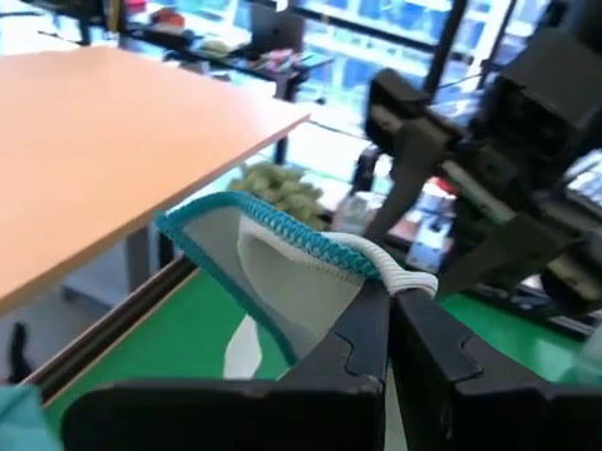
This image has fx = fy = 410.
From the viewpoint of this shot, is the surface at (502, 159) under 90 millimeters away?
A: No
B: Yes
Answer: A
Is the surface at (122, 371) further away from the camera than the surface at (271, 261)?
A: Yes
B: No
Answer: A
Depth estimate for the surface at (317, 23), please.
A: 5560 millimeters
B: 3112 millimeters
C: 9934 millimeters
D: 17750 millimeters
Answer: B
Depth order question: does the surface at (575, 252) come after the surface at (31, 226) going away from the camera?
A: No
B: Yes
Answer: A
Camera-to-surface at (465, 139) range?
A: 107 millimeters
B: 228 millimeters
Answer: B
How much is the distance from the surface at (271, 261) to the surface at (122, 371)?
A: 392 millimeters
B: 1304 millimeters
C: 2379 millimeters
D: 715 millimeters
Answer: A
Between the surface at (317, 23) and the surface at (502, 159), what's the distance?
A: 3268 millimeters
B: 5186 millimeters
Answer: A
